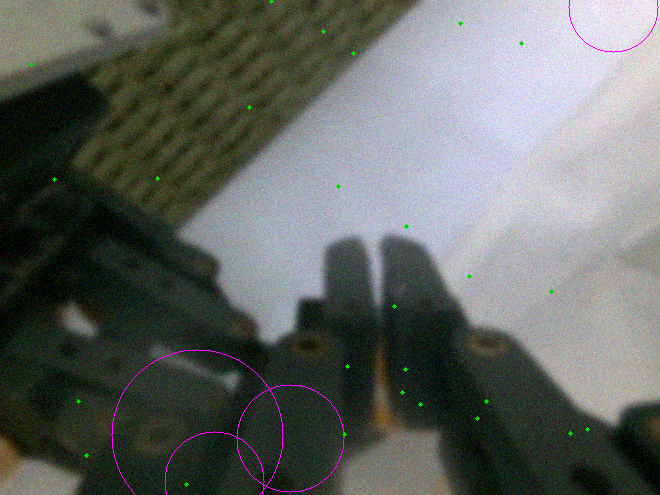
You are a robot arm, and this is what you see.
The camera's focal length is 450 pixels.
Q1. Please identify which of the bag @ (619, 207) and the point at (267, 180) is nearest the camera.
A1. bag @ (619, 207)

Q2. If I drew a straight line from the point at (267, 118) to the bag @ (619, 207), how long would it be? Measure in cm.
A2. 16.2

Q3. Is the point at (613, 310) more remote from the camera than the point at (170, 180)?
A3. Nope.

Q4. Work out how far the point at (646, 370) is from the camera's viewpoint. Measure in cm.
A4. 12.6

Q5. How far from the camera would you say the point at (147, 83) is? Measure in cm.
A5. 19.2

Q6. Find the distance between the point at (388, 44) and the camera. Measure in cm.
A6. 23.6

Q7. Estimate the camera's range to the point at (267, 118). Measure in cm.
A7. 23.1

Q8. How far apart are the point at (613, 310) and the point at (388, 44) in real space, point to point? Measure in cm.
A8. 17.1

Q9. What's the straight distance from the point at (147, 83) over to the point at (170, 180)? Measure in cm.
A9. 4.7

